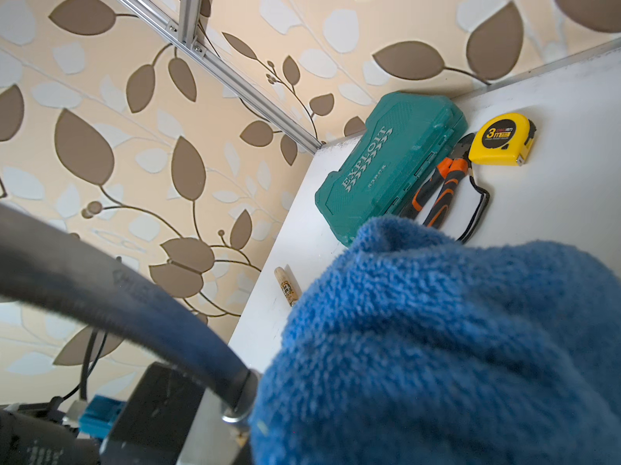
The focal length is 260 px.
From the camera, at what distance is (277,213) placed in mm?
840

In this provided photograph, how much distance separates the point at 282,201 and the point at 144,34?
51.9 centimetres

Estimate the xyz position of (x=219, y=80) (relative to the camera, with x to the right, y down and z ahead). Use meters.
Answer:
(-0.247, -0.387, 0.706)

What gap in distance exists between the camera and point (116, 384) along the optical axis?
680mm

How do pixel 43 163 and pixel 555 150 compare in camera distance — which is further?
pixel 43 163

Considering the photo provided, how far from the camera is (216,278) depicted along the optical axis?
2.530ft

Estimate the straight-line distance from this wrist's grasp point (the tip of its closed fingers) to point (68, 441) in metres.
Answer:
0.159

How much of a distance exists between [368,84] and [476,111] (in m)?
0.206

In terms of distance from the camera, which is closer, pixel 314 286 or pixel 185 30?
pixel 314 286

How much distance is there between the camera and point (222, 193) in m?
0.753

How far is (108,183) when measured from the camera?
0.625m

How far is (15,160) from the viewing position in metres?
0.549

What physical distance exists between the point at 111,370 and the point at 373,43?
0.897 m

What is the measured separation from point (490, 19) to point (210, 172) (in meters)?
0.657

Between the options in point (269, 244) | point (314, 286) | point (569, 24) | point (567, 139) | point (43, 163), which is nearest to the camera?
point (314, 286)

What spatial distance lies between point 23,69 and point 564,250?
0.869 meters

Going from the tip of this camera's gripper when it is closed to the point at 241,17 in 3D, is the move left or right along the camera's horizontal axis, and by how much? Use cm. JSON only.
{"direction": "left", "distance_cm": 13.6}

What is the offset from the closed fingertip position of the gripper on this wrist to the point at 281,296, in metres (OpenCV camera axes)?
(-0.067, 0.085, 0.497)

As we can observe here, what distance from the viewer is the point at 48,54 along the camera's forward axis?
55.4cm

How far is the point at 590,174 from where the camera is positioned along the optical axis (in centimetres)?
23.3

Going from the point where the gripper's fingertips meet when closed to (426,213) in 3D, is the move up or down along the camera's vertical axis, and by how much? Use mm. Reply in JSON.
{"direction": "up", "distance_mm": 74}

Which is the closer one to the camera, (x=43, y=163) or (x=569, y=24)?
(x=569, y=24)

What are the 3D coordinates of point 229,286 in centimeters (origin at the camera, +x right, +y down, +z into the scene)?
(-24.4, 15.3, 79.1)

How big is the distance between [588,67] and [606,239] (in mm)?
193

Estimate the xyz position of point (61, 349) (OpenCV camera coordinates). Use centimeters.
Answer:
(-58.2, 25.5, 62.1)

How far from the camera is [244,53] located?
59.8 centimetres

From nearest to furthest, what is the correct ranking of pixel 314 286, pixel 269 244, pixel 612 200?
pixel 314 286
pixel 612 200
pixel 269 244
